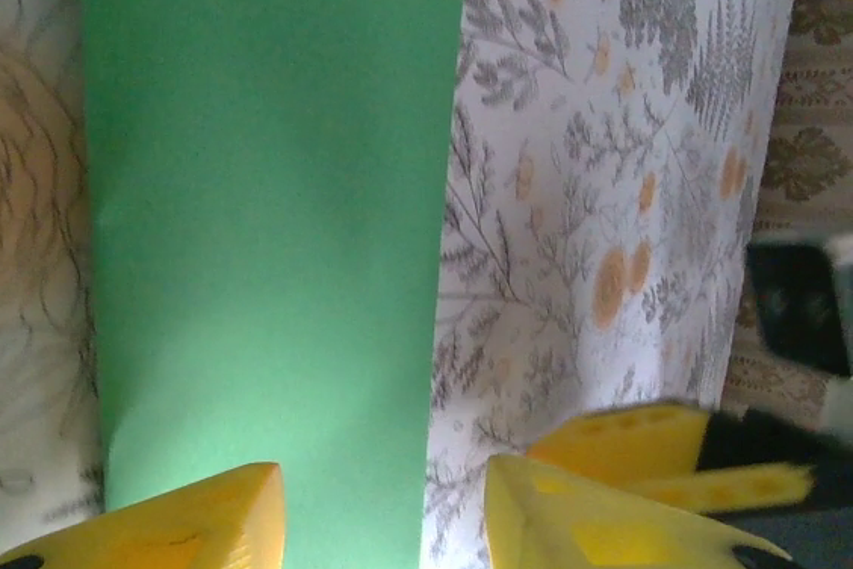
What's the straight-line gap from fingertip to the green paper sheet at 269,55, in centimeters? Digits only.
7.9

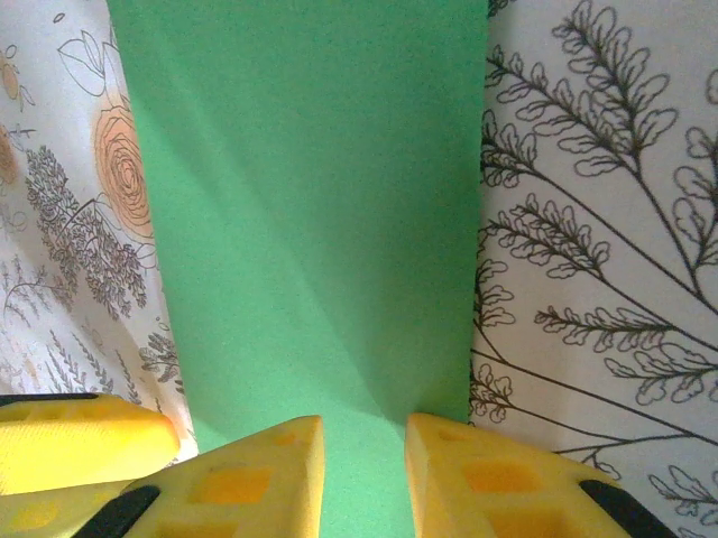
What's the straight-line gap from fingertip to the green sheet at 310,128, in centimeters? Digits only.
6.4

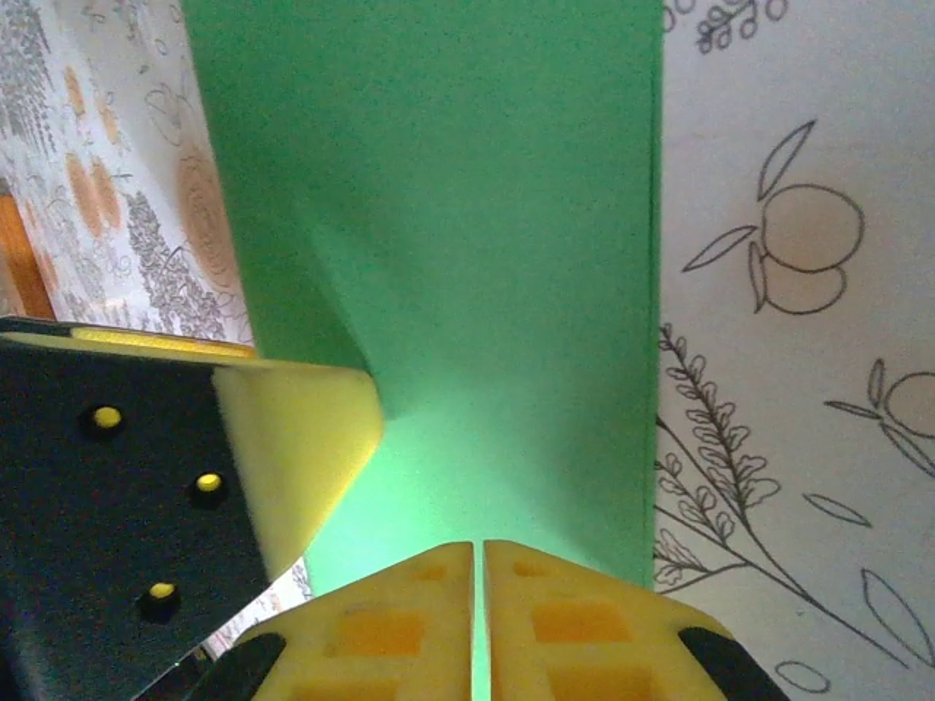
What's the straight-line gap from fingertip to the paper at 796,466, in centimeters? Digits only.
5.1

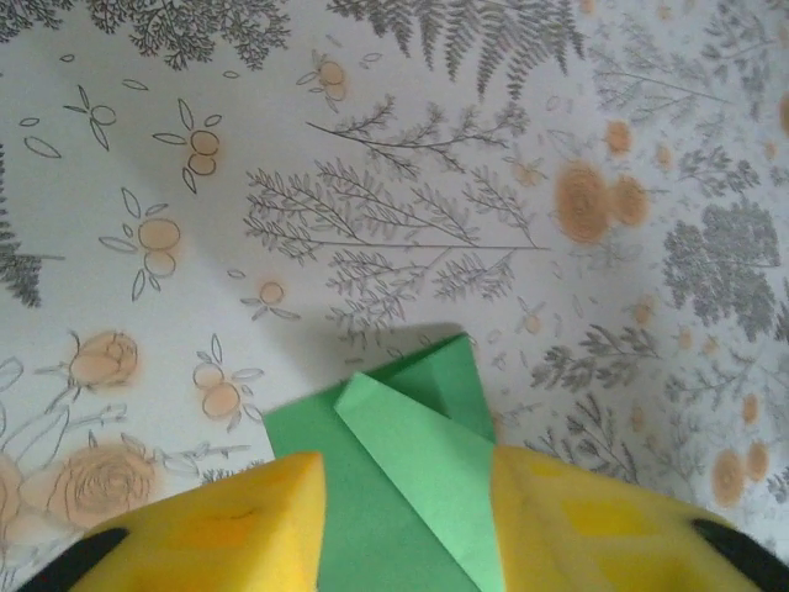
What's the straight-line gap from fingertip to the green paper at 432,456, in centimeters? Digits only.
10.9

